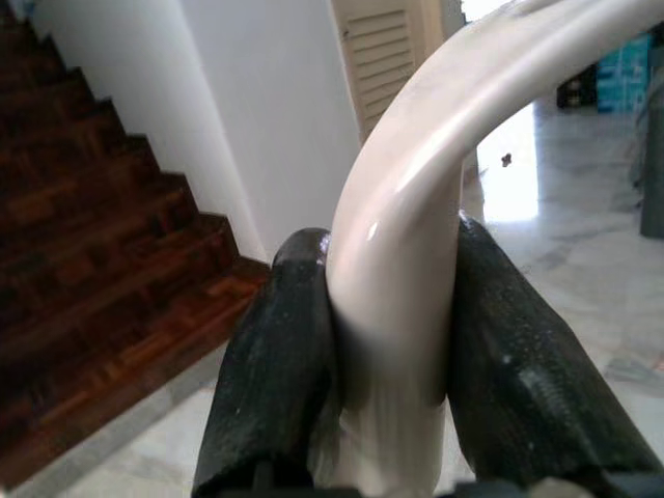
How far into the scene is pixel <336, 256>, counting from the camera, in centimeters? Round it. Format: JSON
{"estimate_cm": 6}
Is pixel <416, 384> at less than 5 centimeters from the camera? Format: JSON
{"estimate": false}
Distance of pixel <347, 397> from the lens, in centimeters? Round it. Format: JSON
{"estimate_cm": 7}
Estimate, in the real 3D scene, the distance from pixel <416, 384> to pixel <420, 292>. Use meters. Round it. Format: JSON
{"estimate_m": 0.02}
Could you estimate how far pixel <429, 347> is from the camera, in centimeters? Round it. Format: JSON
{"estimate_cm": 7}
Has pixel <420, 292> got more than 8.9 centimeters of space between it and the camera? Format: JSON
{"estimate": false}
